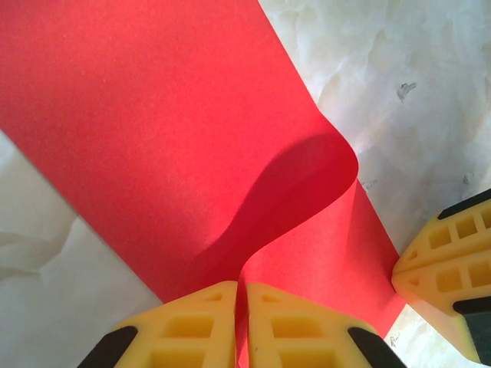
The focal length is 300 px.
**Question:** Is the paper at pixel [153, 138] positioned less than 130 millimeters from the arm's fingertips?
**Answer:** yes

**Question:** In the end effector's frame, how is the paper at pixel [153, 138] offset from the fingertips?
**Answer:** left: 29 millimeters / up: 43 millimeters / forward: 26 millimeters

